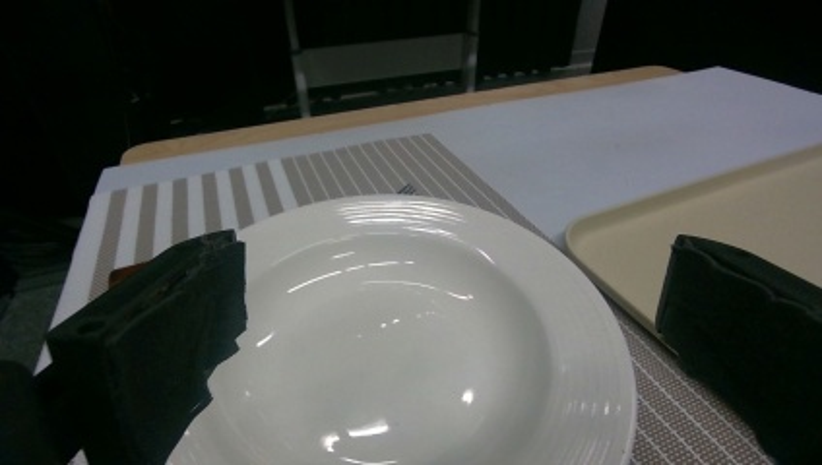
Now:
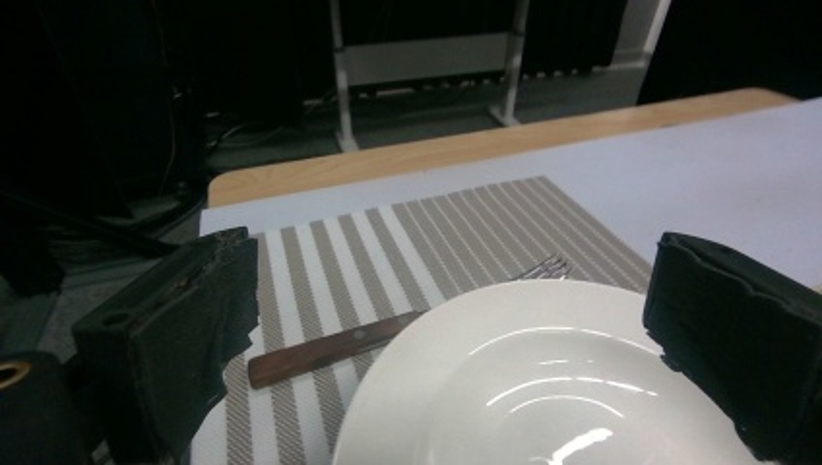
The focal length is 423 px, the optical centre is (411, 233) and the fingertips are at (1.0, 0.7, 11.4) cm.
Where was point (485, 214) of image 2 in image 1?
[364, 163]
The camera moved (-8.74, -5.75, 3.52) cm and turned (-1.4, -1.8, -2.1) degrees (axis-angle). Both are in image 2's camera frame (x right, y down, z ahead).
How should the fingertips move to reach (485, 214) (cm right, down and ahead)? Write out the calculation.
Match in image 1: (364, 163)
Lens distortion: small
With the camera's turn undone = (364, 163) rotated by (1.4, 1.8, 2.1) degrees = (380, 151)
Disparity in x = 380 - 485 = -105 px
Pixels from centre = 380 - 411 = -31 px
Depth = (focal length * move right - pixels from centre * move ahead) / disparity = (423 * (-8.74) - (-31) * 3.52) / (-105) = (-3697.02 - (-109.12)) / (-105) = -3587.9 / (-105) = 34.2 cm
Right of the camera = (x - centre x) * depth / focal length = (485 - 411) * 34.2 / 423 = 6.0 cm
Down from the camera = (y - centre y) * depth / focal length = (214 - 233) * 34.2 / 423 = -1.5 cm
Offset = (right, down, depth) - fingertips = (6.0, -1.5, 34.2) - (1.0, 0.7, 11.4) = (5.0, -2.2, 22.8) cm
Between the fingers? no
